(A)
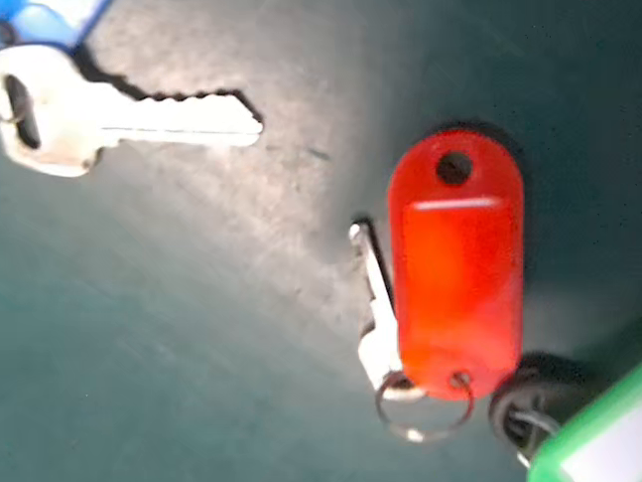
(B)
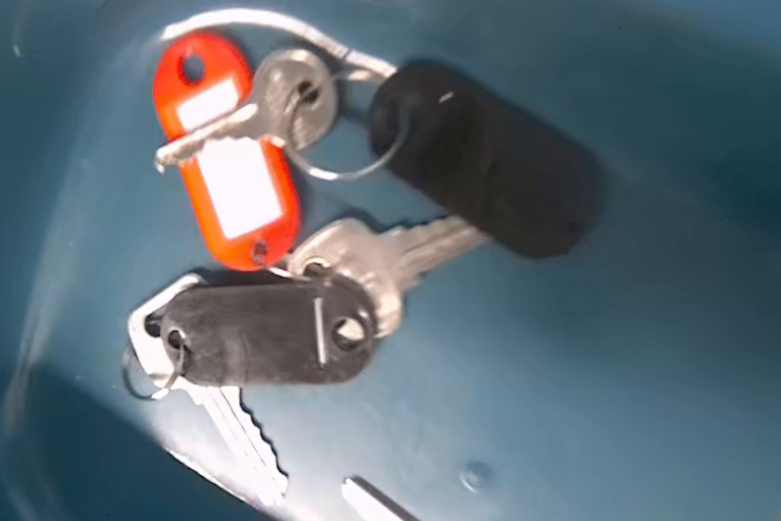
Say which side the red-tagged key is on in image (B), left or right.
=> Left
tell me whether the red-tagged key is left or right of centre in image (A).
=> Right
